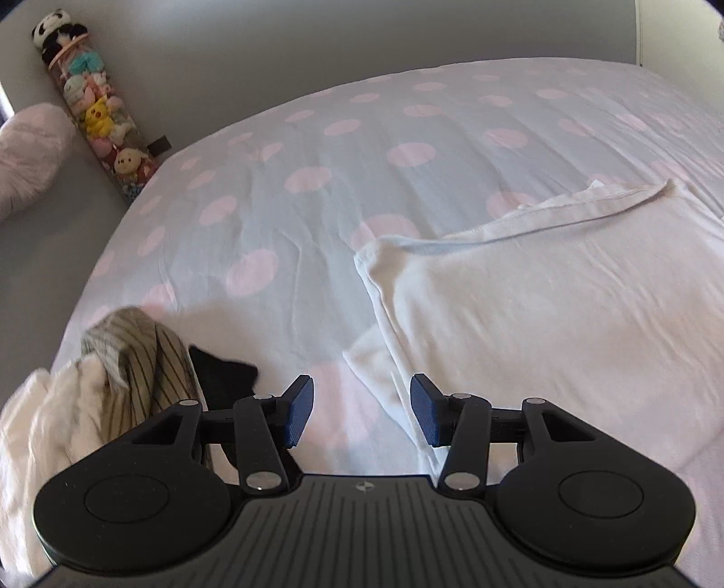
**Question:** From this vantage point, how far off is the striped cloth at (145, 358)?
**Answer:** Maybe 0.270 meters.

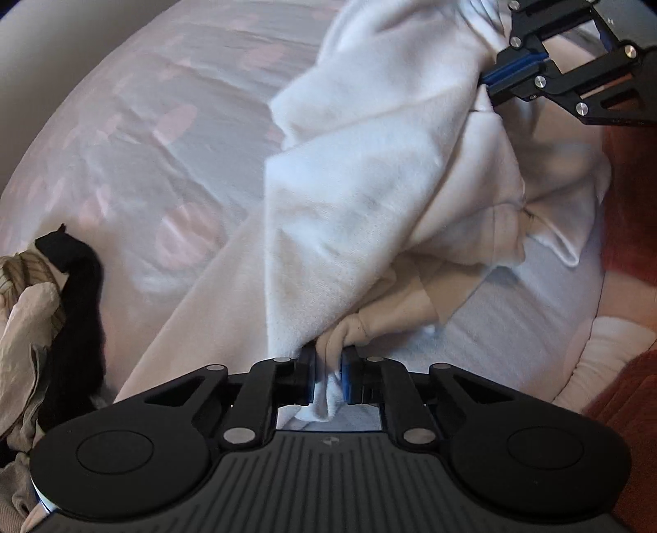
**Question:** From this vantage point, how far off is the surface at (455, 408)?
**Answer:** Maybe 0.069 meters.

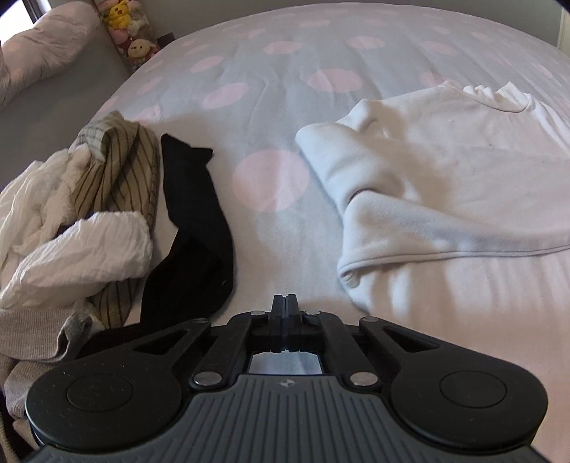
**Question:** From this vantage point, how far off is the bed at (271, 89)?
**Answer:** Maybe 0.315 meters.

